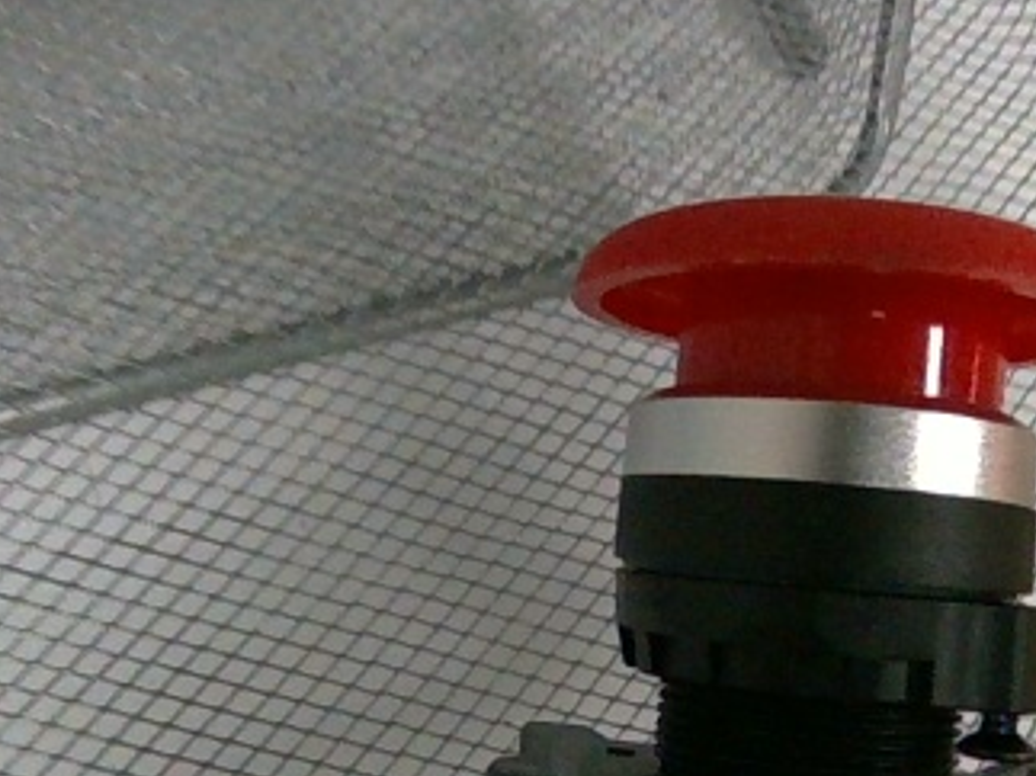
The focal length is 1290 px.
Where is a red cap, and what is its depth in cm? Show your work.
Location: (829, 299)
Opposite edges: (845, 397), (858, 199)
Size in the image = sqrt((858 - 845)^2 + (397 - 199)^2) = 198 px
Real size: about 1.2 cm
Distance from the camera = focal length * real size / size in the image = 1290 * 1.2 / 198 = 7.8 cm
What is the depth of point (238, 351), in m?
0.232
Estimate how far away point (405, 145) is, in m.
0.260
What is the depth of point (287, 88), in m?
0.260
